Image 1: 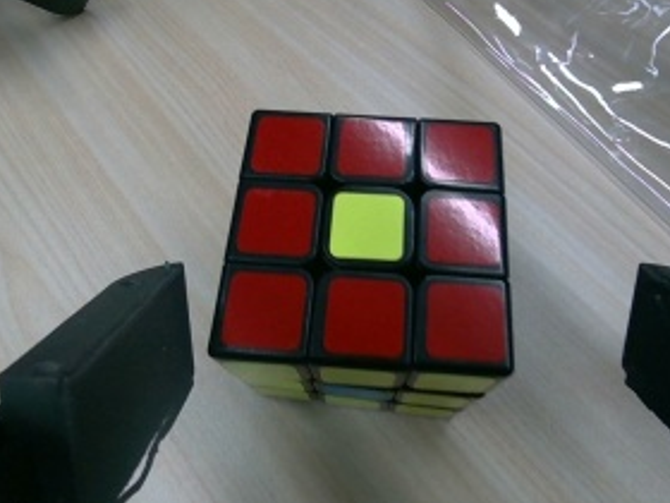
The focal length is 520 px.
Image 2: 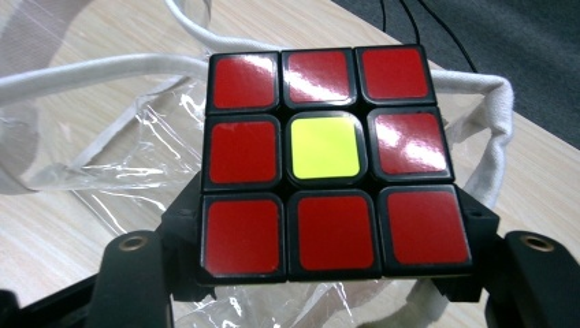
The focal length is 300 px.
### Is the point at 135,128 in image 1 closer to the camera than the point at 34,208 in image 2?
yep

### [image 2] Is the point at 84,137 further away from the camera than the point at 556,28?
nope

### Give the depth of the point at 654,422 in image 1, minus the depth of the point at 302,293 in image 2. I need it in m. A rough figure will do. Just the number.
-0.12

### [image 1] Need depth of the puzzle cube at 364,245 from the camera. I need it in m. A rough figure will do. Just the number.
0.10

